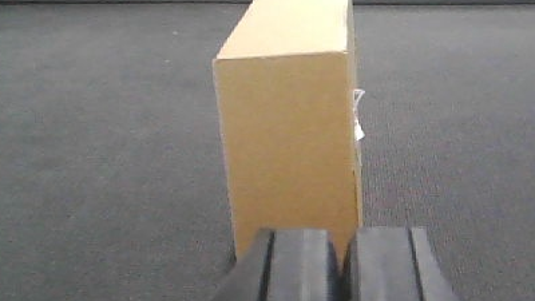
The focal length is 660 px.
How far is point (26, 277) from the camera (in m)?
0.378
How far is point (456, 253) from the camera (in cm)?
39.5
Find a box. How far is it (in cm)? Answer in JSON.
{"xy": [285, 64], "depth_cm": 26.7}
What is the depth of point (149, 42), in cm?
81.3
